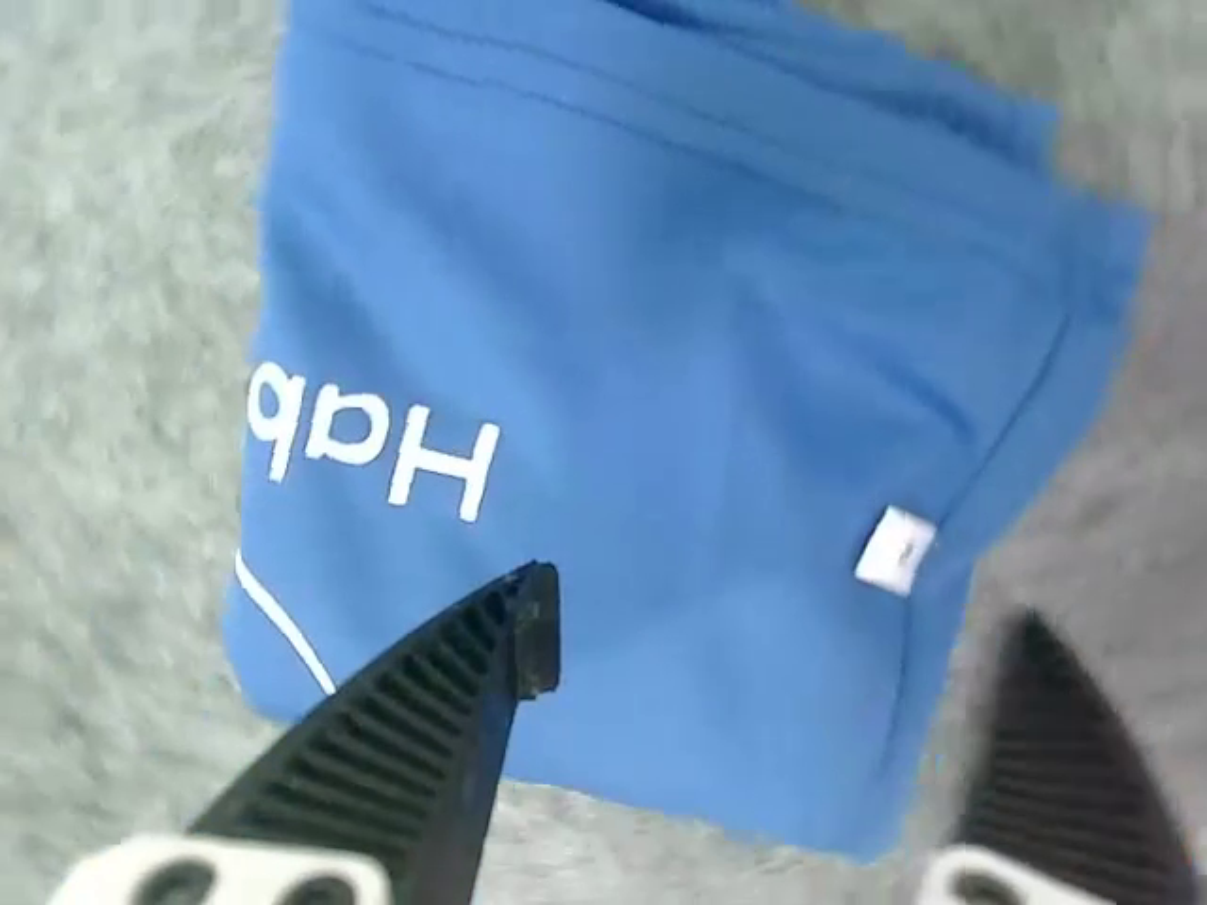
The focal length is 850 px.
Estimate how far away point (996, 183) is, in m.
0.164
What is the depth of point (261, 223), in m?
0.173
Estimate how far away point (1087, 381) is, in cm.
17.6
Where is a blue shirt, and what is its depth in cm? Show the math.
Pixel: (661, 378)
Opposite edges: (262, 296), (1043, 484)
Size in the image = √((1043 - 262)² + (484 - 296)²) = 803 px
Actual size ≈ 17.1 cm
Depth = focal length × actual size / size in the image = 850 × 17.1 / 803 = 18.1 cm
